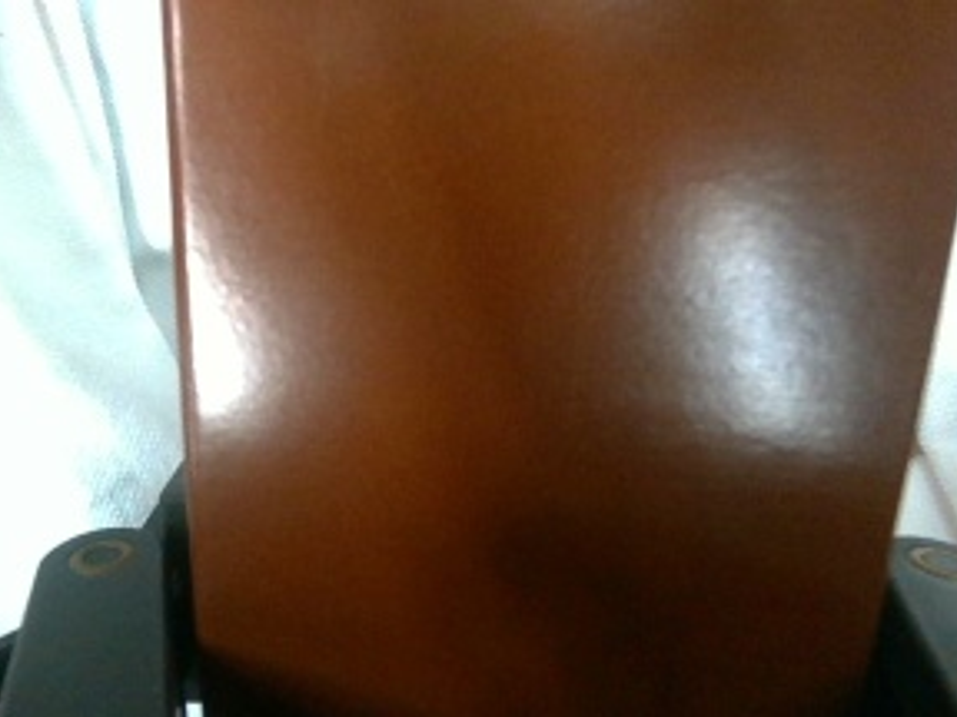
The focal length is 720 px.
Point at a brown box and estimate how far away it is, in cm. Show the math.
Pixel: (563, 383)
Edges: (187, 398), (918, 398)
Span in pixels = 918 − 187 = 731 px
Real span ≈ 6.3 cm
Depth = focal length × real span ÷ span in pixels = 720 × 6.3 ÷ 731 = 6.2 cm
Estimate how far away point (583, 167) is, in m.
0.058
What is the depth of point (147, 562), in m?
0.075
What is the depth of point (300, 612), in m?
0.069
